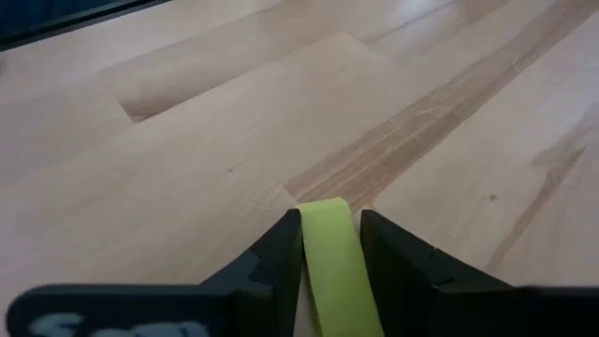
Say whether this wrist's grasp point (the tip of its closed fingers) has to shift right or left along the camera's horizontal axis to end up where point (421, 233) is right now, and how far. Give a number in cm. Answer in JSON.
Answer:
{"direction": "right", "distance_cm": 2.9}

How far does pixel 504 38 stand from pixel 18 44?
0.23m

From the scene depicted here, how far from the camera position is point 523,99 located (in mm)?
132

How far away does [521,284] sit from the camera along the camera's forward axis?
0.315 ft

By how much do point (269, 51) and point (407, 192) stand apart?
89mm

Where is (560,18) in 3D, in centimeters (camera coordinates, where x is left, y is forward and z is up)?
(-14.6, 16.9, 8.6)

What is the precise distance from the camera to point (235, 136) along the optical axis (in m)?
0.11

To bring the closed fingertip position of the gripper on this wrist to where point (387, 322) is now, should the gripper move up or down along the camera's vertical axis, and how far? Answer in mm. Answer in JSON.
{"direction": "down", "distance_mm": 23}

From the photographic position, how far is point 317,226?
0.09m

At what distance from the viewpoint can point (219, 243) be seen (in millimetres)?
91

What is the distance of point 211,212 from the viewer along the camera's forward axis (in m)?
0.10

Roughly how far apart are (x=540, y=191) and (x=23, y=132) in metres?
0.19

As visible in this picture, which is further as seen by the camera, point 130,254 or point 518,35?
point 518,35

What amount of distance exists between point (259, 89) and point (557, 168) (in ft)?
0.39

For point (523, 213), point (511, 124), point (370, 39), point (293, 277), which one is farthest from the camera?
point (370, 39)

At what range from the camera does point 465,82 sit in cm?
13.6

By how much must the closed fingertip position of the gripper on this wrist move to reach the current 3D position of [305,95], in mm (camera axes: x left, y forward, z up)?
(8, 16, 50)

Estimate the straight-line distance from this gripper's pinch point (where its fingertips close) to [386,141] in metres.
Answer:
0.04

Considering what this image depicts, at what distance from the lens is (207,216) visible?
95mm

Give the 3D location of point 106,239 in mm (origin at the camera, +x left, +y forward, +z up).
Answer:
(61, 94, -21)

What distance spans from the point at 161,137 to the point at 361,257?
83mm

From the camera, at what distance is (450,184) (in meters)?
0.11

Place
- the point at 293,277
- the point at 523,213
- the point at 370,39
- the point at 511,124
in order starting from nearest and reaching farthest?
1. the point at 293,277
2. the point at 523,213
3. the point at 511,124
4. the point at 370,39

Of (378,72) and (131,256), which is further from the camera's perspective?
(378,72)

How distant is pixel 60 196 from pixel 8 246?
0.062 feet

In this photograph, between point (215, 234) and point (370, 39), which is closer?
point (215, 234)

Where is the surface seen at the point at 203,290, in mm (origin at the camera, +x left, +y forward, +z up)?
(11, 35, -14)
